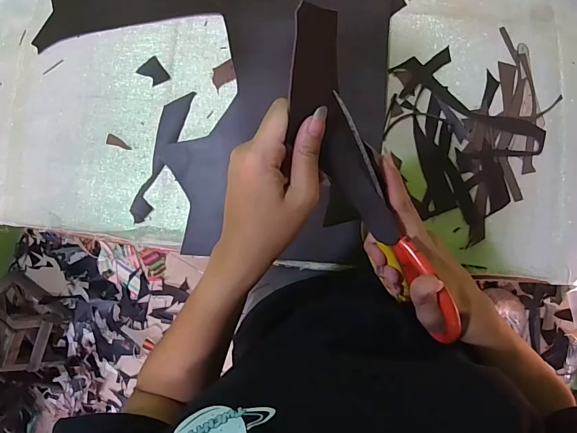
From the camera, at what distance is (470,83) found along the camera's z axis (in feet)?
1.561

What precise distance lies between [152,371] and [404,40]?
466mm

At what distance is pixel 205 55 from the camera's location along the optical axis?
51.0 centimetres

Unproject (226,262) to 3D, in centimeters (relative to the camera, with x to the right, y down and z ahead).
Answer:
(-4.3, 3.2, 28.7)

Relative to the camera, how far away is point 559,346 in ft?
3.672

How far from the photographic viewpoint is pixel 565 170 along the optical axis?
46.6 centimetres

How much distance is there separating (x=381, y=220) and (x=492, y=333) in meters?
0.143

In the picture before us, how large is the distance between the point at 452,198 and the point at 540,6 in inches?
12.38

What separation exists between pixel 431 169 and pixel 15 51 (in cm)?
65.7

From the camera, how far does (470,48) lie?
1.557 ft

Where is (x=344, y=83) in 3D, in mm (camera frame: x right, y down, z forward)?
(69, -161, 491)

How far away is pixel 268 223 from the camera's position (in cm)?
26.5

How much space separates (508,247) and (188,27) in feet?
1.659

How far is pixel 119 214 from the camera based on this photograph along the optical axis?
0.528 meters

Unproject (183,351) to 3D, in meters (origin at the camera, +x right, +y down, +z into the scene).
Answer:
(-0.082, 0.108, 0.314)

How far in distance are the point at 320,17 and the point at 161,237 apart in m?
0.373

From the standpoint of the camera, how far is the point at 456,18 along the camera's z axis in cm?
47.7

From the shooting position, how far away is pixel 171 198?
520 millimetres
